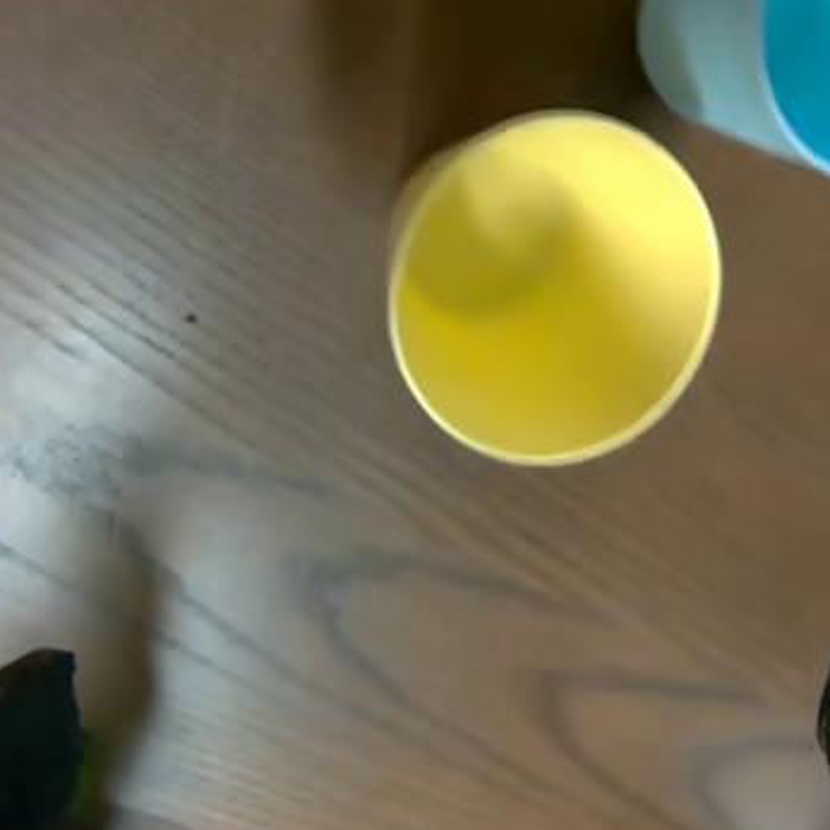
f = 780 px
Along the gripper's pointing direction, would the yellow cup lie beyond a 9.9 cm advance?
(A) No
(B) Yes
(B) Yes
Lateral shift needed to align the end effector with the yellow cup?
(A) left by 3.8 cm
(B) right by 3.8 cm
(B) right by 3.8 cm
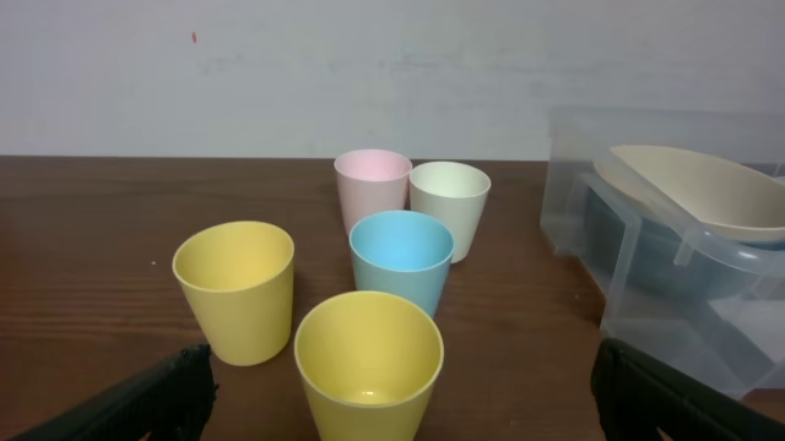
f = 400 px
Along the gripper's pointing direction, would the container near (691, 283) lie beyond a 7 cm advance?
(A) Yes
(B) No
(A) Yes
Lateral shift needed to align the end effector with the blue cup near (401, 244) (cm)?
Right by 0.5 cm
